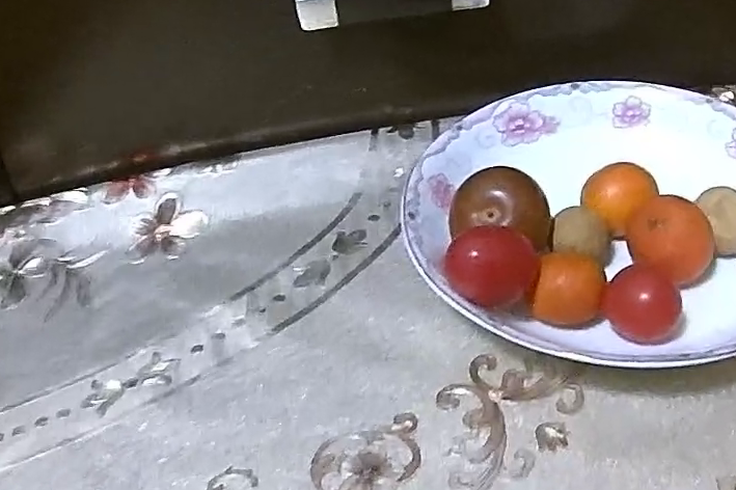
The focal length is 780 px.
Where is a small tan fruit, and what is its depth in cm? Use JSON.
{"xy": [729, 213], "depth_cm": 28.5}
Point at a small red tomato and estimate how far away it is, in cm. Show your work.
Position in the image: (492, 265)
Opposite edges: (443, 266), (539, 266)
Size in the image = 539 - 443 = 96 px
Actual size: about 3.5 cm
Depth = focal length * actual size / size in the image = 780 * 3.5 / 96 = 28.4 cm
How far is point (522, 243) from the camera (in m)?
0.272
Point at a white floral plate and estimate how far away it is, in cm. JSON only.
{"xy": [555, 133], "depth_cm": 35.6}
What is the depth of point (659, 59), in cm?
37.1
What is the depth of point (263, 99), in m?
0.380
